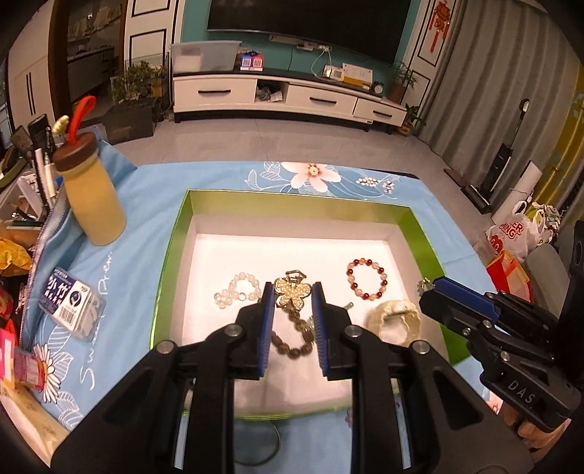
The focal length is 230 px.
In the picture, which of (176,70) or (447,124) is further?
(447,124)

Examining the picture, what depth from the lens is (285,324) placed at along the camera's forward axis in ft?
0.700

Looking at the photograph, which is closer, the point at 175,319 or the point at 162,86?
the point at 175,319

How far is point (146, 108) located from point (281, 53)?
1.147 metres

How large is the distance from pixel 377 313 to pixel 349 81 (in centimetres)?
206.4

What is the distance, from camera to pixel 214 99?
1334mm

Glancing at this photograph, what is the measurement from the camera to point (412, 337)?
212mm

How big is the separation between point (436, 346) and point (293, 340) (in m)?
0.164

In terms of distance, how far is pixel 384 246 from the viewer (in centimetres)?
30.9

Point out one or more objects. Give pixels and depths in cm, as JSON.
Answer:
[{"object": "TV cabinet", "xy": [288, 98], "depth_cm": 148.3}, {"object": "green box", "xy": [292, 263], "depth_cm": 26.5}]

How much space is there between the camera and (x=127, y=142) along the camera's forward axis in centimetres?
115.3

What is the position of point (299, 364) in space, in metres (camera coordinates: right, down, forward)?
(0.007, 0.127, 0.187)

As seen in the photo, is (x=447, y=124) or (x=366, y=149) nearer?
(x=366, y=149)

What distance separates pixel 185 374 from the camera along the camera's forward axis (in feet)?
0.204

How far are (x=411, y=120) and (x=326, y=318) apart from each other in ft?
8.855

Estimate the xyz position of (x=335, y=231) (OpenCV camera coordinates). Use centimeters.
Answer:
(5.7, 0.1, 28.8)

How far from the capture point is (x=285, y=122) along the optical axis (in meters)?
1.639

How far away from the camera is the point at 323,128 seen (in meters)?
1.704
